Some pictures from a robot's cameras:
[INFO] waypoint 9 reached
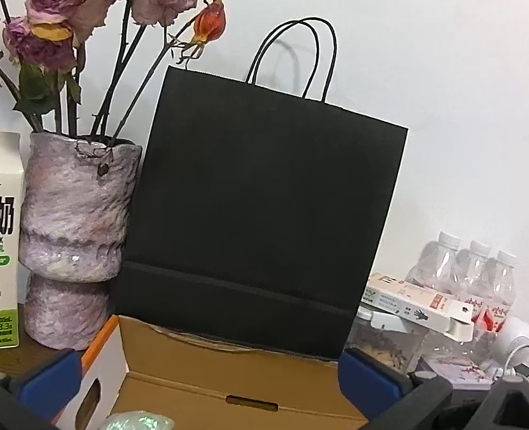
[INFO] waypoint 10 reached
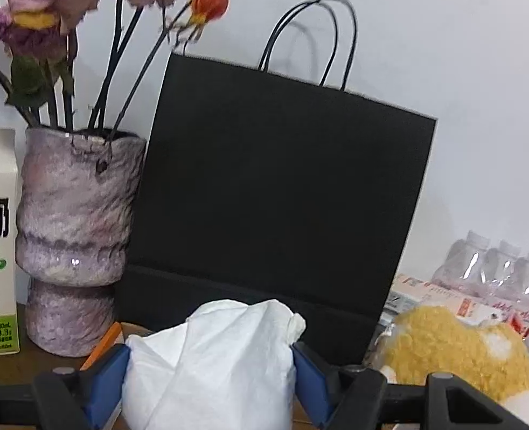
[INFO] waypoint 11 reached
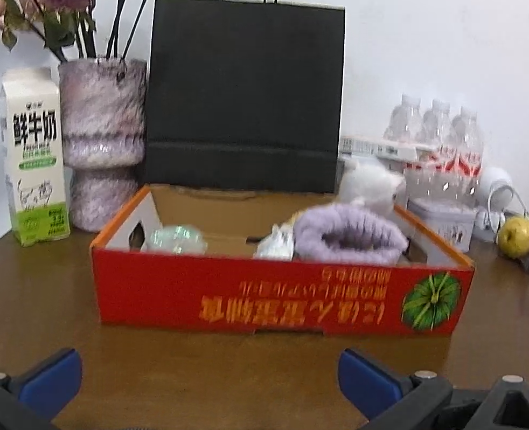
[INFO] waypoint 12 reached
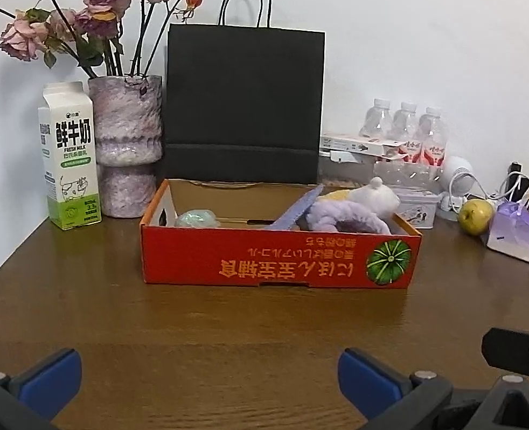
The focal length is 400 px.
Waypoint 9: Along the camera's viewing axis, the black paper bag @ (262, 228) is 41 cm out.
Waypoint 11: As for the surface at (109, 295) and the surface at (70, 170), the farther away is the surface at (70, 170).
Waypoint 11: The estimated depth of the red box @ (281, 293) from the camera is 31 cm.
